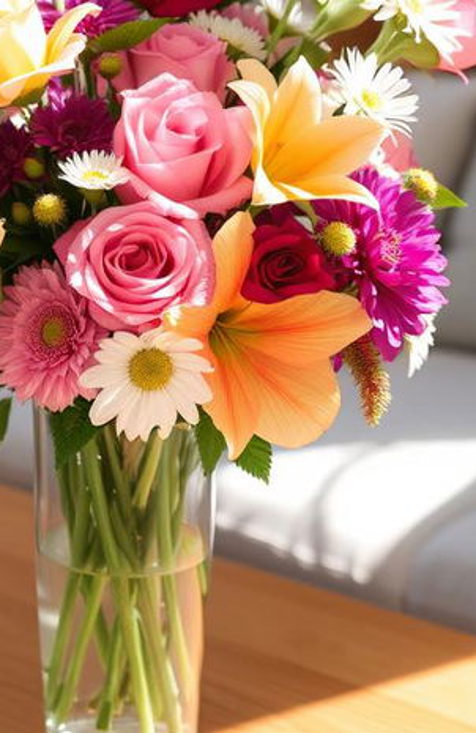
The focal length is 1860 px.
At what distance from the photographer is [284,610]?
150cm

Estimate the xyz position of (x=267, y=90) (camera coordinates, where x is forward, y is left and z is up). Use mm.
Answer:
(1005, -16, 150)

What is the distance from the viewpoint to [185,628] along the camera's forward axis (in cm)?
118

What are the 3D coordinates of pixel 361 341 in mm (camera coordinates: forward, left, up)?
(1057, -70, 14)

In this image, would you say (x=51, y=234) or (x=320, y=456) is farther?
(x=320, y=456)

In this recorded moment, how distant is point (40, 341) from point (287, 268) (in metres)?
0.14

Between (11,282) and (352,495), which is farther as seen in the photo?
(352,495)

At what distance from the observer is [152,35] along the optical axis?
1063mm

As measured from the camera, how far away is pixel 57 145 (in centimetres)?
103

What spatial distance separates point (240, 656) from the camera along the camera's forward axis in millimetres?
1412

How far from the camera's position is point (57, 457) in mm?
1121

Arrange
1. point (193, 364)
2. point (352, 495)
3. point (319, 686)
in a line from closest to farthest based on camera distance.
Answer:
point (193, 364) → point (319, 686) → point (352, 495)

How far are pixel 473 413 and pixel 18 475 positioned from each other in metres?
0.68

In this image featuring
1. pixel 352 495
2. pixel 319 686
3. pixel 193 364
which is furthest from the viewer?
pixel 352 495

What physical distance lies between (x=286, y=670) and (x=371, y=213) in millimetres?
474

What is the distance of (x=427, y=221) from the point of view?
104cm

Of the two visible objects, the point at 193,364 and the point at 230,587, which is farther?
the point at 230,587

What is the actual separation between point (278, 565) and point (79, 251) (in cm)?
153

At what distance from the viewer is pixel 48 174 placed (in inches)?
41.1

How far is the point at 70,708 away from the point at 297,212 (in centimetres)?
36

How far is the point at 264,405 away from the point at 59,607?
235 millimetres

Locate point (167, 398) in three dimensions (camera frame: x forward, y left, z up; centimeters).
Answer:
(98, 4, -2)

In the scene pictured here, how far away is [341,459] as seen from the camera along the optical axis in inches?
102
